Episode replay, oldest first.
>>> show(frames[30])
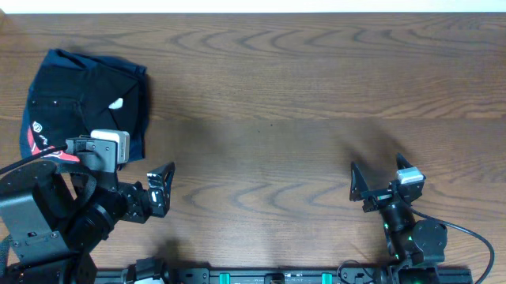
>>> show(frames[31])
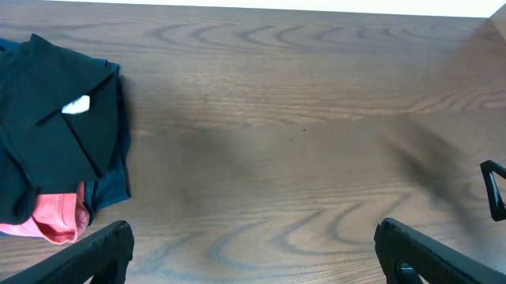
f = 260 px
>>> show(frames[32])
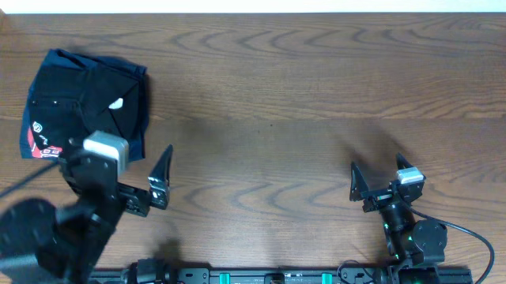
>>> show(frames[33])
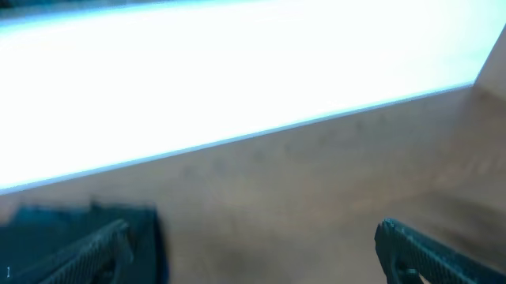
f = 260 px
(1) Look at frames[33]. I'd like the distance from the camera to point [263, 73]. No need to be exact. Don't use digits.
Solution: sixty-seven centimetres
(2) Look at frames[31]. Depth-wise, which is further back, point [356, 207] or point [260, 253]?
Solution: point [356, 207]
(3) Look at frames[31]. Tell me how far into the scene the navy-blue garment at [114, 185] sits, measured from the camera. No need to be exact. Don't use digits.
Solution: thirty-nine centimetres
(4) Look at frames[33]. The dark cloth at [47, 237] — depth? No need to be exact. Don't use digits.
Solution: thirty-nine centimetres
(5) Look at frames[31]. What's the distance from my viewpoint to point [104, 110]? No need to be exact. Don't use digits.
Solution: thirty-six centimetres
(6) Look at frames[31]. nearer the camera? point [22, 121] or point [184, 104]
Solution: point [22, 121]
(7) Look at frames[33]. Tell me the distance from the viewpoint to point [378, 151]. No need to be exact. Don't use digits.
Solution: seventy centimetres
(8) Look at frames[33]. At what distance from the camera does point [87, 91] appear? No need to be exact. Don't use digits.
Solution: fifty-seven centimetres
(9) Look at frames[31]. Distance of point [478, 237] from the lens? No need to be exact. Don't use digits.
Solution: fifty centimetres
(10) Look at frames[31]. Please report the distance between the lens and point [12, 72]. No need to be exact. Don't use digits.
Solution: thirty centimetres
